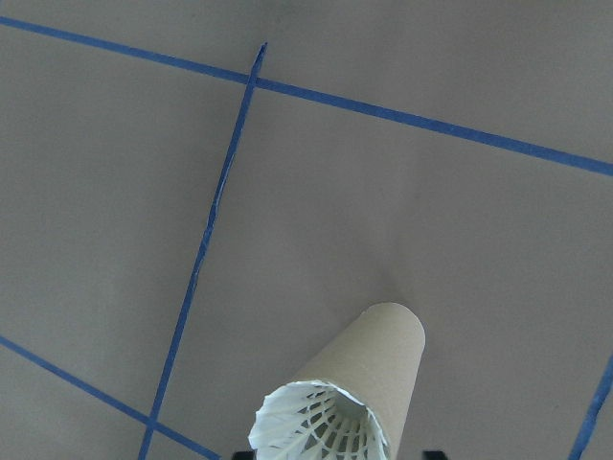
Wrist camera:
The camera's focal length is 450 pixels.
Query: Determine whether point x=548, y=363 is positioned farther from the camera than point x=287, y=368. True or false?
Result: false
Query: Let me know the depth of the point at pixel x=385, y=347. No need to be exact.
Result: 0.31m
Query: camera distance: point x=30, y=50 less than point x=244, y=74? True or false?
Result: false
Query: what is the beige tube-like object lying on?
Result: it's lying on a grey surface marked with blue lines.
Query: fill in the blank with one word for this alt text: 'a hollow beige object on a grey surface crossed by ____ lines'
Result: blue
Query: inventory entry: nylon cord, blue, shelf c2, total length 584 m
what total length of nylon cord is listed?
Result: 584 m
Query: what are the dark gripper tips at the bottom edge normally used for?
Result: gripping and picking things up
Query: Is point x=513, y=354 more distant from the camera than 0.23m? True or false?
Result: true
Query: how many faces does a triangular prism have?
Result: five faces
